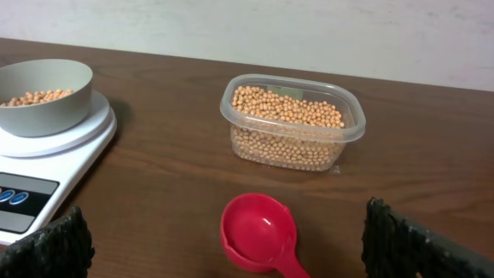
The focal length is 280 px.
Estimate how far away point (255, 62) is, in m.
0.593
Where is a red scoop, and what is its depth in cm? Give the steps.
Pixel: (258, 232)
Edge pixels: (233, 260), (296, 236)
Size in the image = √((296 - 233)² + (260 - 236)²) = 67 px
True size ≈ 5.7 cm
Depth = focal length · true size / size in the image = 280 · 5.7 / 67 = 23.8 cm
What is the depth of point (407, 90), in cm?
52.7
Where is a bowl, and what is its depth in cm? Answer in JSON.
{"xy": [34, 120], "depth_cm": 27.8}
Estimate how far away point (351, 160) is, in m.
0.353
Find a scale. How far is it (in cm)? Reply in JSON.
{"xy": [15, 174], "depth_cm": 27.7}
